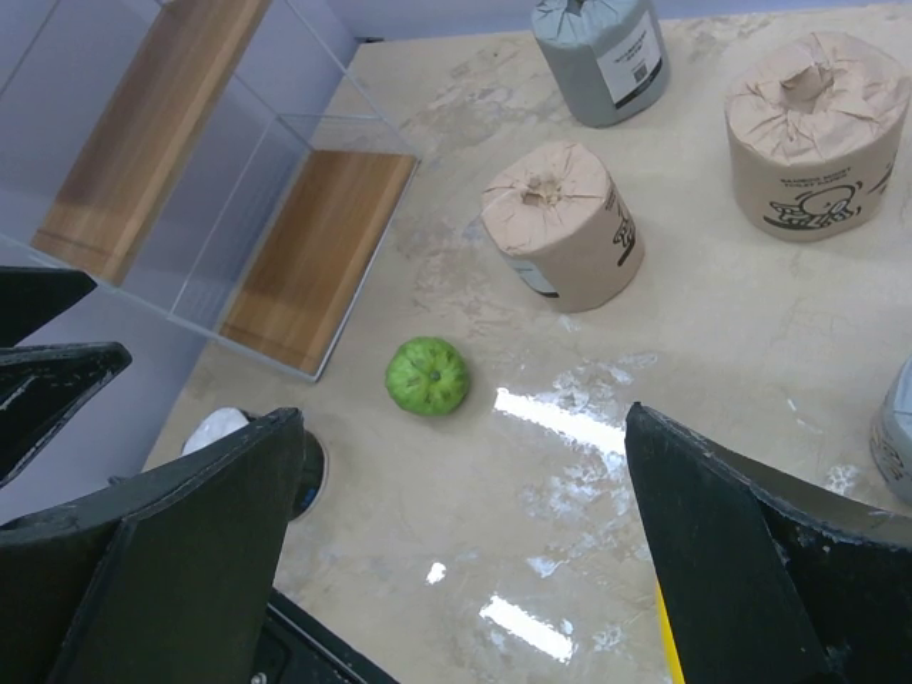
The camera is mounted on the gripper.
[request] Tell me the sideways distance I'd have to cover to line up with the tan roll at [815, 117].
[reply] right: 227 mm
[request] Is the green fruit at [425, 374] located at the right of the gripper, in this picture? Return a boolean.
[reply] false
